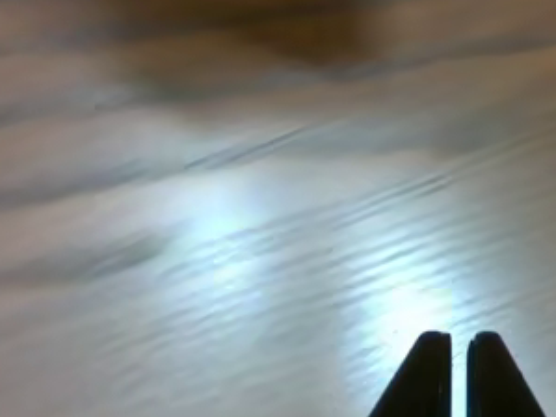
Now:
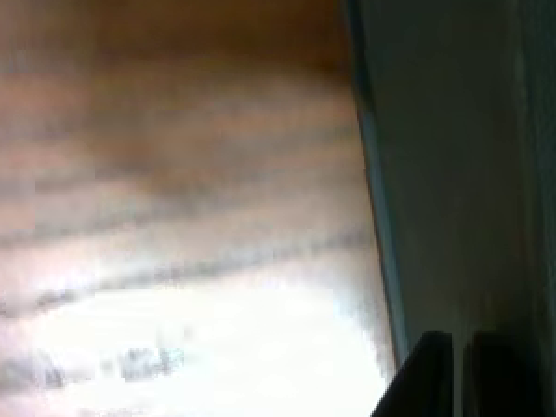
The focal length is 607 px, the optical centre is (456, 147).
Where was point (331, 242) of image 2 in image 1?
out of view
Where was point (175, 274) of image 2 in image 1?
[493, 53]
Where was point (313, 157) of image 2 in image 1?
out of view
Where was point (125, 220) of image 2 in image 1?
out of view
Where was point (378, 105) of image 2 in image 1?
out of view
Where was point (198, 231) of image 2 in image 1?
[516, 10]
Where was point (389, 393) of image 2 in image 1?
on the gripper
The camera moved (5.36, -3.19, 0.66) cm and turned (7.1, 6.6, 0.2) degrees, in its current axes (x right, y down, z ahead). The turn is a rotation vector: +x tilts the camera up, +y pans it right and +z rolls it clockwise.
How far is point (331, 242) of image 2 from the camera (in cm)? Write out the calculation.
Same point in image 1: out of view, so can't triangulate
Estimated depth ~ 14.3 cm
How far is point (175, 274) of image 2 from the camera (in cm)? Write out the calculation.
Same point in image 1: (493, 53)
Lens distortion: small
Corrected for the turn = (493, 53) rotated by (-7.1, -6.6, -0.2) degrees = (423, 129)
Parallax in x = 423 - 175 = 248 px
Pixels from centre = 423 - 456 = -33 px
Depth = (focal length * move right - pixels from centre * move ahead) / parallax = (607 * 5.36 - (-33) * 0.66) / 248 = (3253.52 - (-21.78)) / 248 = 3275.3 / 248 = 13.2 cm
